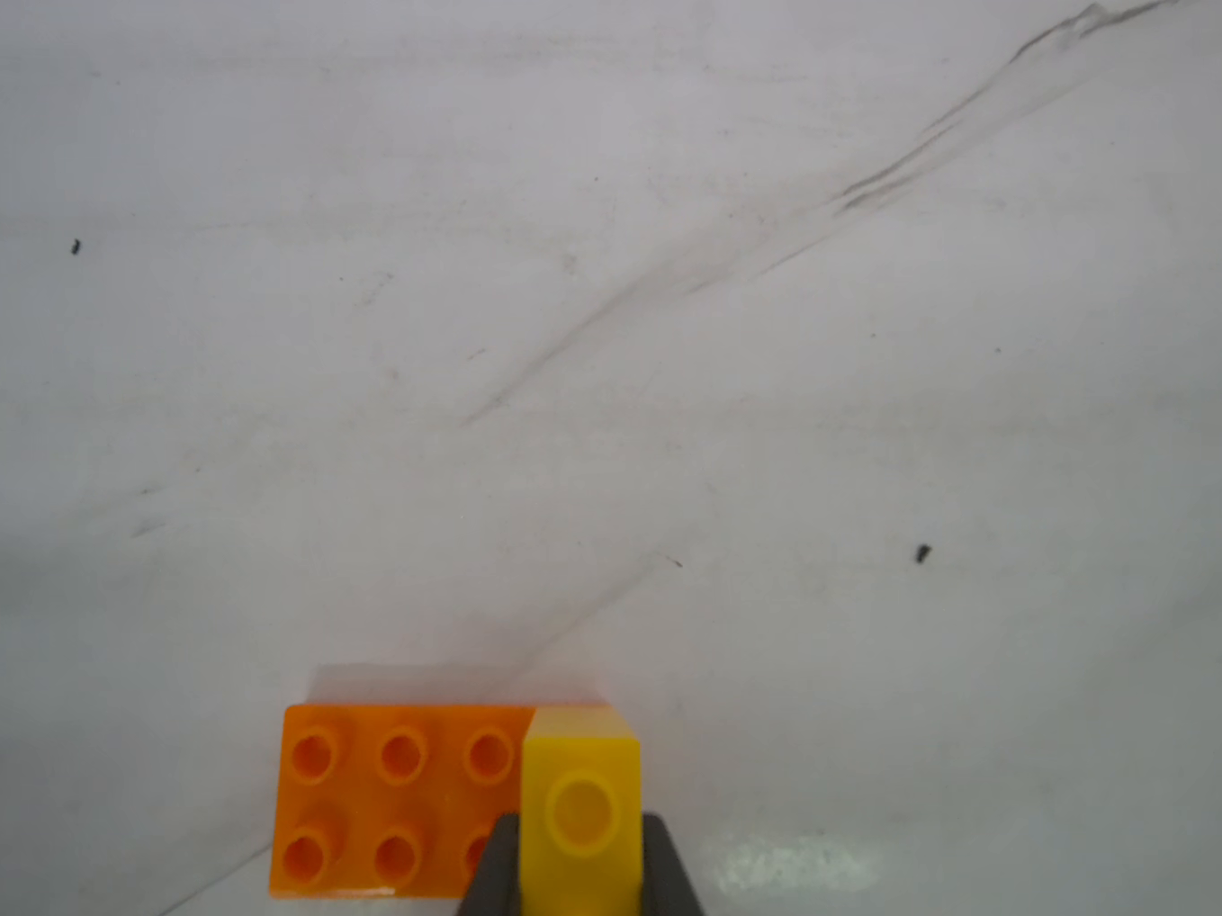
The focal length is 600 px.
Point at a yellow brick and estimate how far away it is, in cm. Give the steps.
Pixel: (581, 889)
Edge pixels: (520, 879), (642, 879)
Span in pixels = 642 − 520 = 122 px
Real span ≈ 1.6 cm
Distance from the camera = focal length × real span / span in pixels = 600 × 1.6 / 122 = 7.9 cm
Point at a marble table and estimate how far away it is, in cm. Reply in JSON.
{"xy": [667, 327], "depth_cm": 14.2}
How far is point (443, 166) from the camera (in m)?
0.148
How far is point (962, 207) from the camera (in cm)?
15.1
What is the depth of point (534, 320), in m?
0.141
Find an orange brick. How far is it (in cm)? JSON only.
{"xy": [388, 803], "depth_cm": 10.7}
